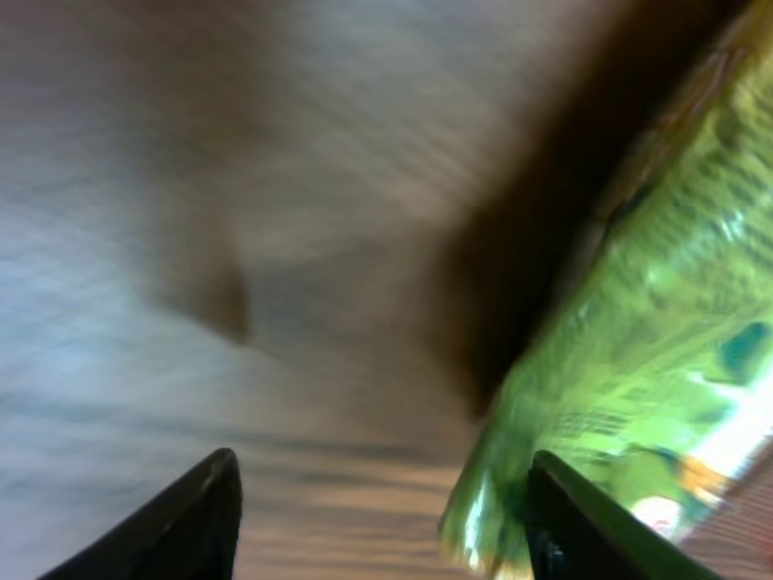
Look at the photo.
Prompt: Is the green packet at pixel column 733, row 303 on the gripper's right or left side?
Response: right

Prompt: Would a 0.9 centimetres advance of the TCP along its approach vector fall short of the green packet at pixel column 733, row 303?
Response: Yes.

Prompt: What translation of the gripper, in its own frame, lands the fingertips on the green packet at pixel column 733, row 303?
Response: Right: 6.9 centimetres, up: 2.6 centimetres and forward: 1.9 centimetres.

